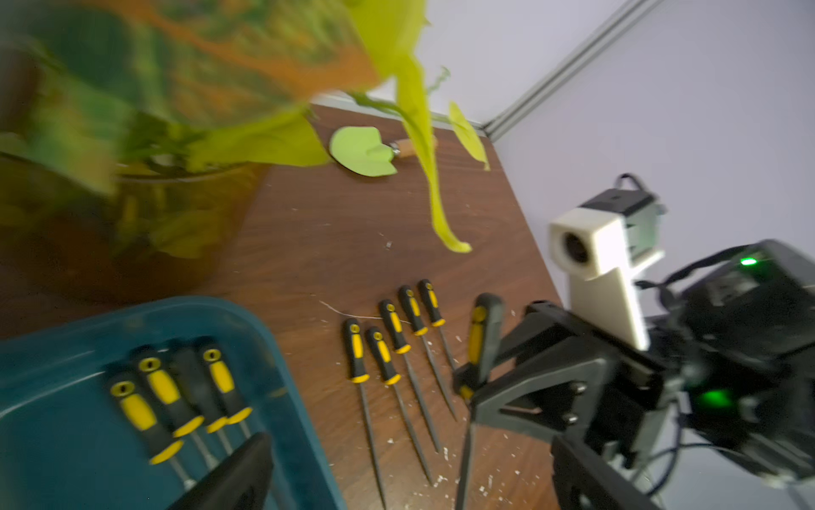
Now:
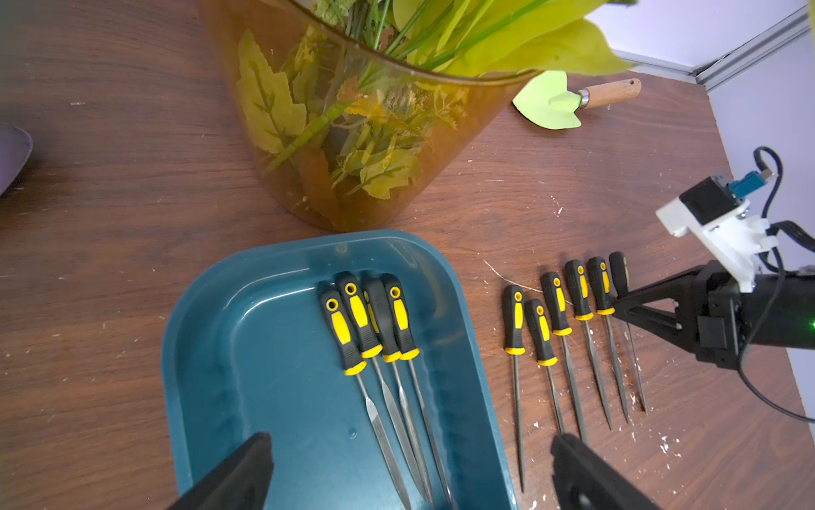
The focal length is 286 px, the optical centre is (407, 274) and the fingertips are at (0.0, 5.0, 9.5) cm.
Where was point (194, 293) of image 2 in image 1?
out of view
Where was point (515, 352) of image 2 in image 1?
[360, 380]
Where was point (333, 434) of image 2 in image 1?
out of view
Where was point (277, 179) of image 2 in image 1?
[24, 256]
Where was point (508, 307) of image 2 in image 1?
[348, 340]
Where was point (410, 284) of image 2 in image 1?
[232, 343]
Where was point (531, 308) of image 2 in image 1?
[370, 335]
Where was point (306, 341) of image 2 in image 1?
[94, 436]
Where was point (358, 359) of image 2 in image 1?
[168, 441]
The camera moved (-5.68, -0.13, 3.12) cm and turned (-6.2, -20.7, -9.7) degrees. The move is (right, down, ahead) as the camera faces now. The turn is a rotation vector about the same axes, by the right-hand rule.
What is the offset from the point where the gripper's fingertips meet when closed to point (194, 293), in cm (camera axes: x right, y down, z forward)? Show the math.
In image 1: out of view, so can't triangulate
Depth by eye ≈ 13.9 cm
Right of the camera = (x − centre x) × depth / focal length = (194 − 407) × 13.9 / 286 = -10.4 cm
Down from the camera = (y − centre y) × depth / focal length = (293 − 274) × 13.9 / 286 = 0.9 cm
Offset = (right, down, depth) − fingertips = (-10.4, 0.9, 13.9) − (0.0, 5.0, 9.5) = (-10.4, -4.1, 4.4) cm
If I closed now, would that point be between the fingertips? no
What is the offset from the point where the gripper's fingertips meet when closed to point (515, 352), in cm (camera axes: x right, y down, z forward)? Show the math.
In image 1: (360, 380)
Lens distortion: small
Without the rotation = (360, 380) rotated by (6.2, 20.7, 9.7) degrees = (450, 345)
Disparity in x = 450 − 515 = -65 px
Pixels from centre = 450 − 407 = 43 px
Depth = (focal length × move right − pixels from centre × move ahead) / disparity = (286 × (-5.68) − 43 × 3.12) / (-65) = (-1624.48 − 134.16) / (-65) = -1758.64 / (-65) = 27.1 cm
Right of the camera ≈ 10.2 cm
Down from the camera ≈ 6.7 cm
Offset = (right, down, depth) − fingertips = (10.2, 6.7, 27.1) − (0.0, 5.0, 9.5) = (10.2, 1.7, 17.6) cm
If I closed now, would that point be between the fingertips? no
